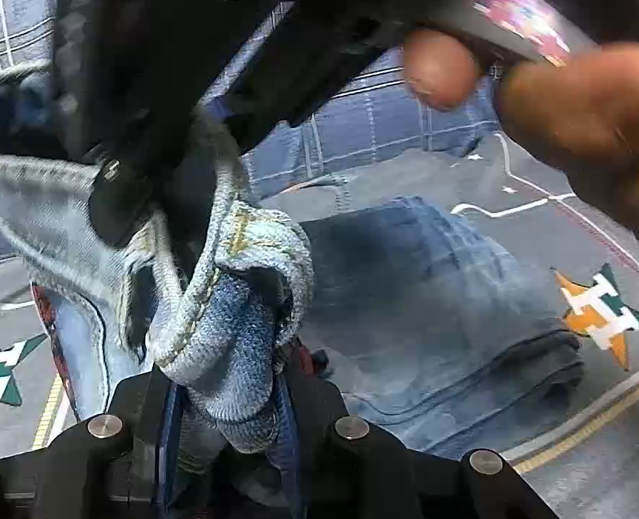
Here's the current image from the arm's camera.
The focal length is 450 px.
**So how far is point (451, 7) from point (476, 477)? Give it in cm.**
8.1 cm.

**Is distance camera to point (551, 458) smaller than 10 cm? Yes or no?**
No.

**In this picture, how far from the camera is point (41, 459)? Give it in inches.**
2.4 in.

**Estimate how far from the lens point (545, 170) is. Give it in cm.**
48.1 cm.

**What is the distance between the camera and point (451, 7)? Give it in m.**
0.065 m.

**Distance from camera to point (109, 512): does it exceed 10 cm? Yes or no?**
No.

